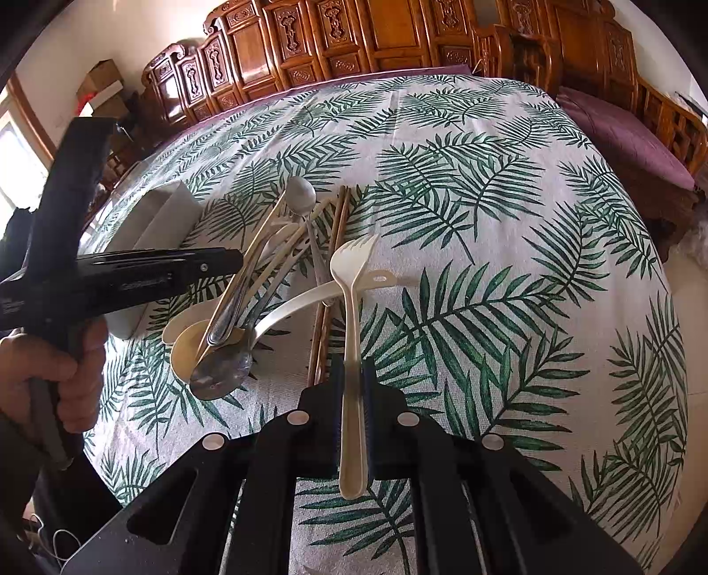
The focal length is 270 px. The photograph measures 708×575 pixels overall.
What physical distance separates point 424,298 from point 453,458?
4.84 inches

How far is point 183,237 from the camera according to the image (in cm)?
28.7

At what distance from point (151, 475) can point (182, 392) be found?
0.286 feet

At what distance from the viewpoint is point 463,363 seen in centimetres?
14.7

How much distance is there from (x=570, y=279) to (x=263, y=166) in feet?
1.215

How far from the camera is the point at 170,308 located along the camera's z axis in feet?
0.766

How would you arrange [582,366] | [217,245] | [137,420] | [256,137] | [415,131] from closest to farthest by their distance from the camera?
[582,366], [137,420], [217,245], [415,131], [256,137]

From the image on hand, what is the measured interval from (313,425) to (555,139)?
408mm

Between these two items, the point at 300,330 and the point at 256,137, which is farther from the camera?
the point at 256,137

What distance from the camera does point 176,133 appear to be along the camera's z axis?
50.77 inches

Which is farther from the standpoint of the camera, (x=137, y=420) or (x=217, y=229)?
(x=217, y=229)

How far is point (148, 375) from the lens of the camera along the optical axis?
0.198m

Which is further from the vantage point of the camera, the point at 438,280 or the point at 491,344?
the point at 438,280

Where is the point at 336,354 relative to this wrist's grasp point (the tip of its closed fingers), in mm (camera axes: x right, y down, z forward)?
(-11, -1, 41)

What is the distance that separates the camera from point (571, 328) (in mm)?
136

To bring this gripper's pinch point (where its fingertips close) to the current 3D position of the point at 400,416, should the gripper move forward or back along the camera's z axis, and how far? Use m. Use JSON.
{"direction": "back", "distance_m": 0.048}

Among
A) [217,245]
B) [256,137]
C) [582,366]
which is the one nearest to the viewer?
[582,366]

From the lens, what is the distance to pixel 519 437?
116mm

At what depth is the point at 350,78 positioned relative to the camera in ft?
2.801

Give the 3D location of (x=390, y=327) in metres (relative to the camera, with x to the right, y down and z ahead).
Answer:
(0.024, 0.018, 0.170)

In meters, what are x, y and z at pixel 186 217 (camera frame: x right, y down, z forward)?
(-0.208, -0.101, 0.285)

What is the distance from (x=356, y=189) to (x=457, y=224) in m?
0.104

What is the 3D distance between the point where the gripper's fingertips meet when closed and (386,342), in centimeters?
4.3

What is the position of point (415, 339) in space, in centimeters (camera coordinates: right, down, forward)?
(3.8, 2.5, 16.2)

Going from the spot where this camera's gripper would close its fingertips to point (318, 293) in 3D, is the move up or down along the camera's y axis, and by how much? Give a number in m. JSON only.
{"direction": "up", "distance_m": 0.040}

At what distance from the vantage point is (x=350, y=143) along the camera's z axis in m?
0.303

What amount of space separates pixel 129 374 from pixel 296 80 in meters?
1.360
